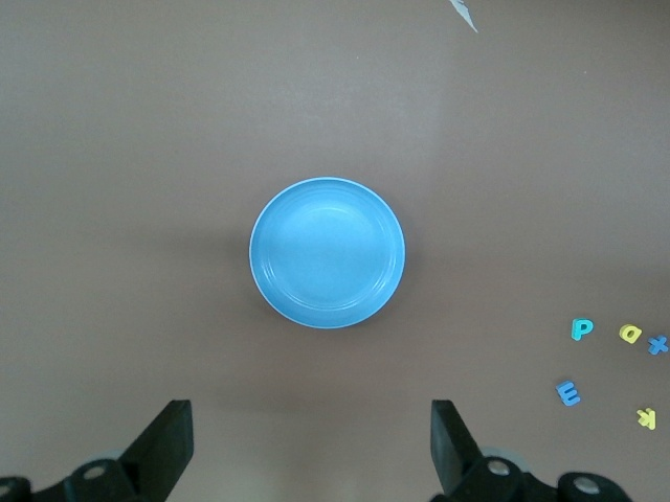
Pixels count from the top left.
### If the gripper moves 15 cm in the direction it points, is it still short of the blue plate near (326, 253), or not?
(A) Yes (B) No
A

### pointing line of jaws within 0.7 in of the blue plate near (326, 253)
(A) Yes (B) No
B

